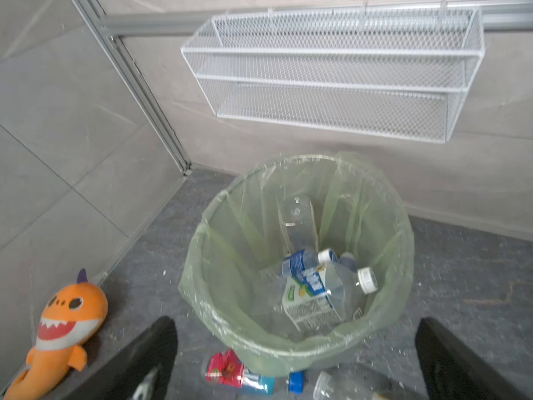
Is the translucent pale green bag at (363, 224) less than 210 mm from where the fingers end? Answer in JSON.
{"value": false}

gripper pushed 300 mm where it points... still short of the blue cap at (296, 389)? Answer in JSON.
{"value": false}

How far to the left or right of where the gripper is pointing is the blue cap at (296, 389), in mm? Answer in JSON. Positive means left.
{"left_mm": 8}

